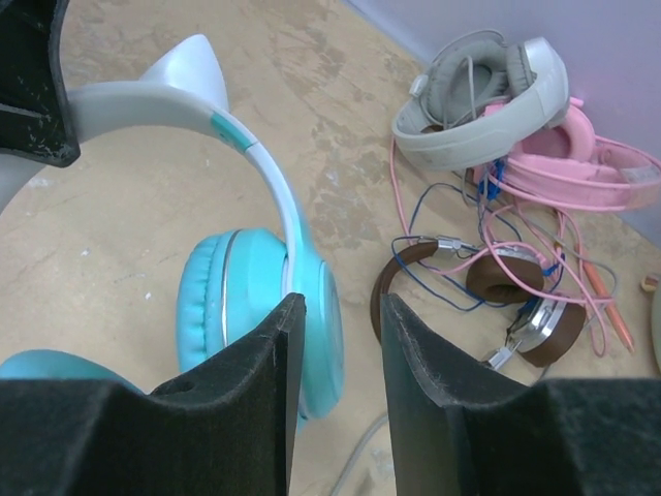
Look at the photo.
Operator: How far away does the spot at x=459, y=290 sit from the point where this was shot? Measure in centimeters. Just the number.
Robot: 50.2
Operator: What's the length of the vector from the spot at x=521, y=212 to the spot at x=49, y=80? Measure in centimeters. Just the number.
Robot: 51.6
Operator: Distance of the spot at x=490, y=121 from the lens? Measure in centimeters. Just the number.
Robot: 41.7
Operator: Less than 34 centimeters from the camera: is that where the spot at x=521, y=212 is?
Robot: no
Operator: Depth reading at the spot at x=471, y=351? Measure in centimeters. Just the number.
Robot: 47.9
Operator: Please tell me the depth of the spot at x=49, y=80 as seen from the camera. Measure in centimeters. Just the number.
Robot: 17.8
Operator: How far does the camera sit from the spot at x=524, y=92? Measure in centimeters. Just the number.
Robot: 41.9
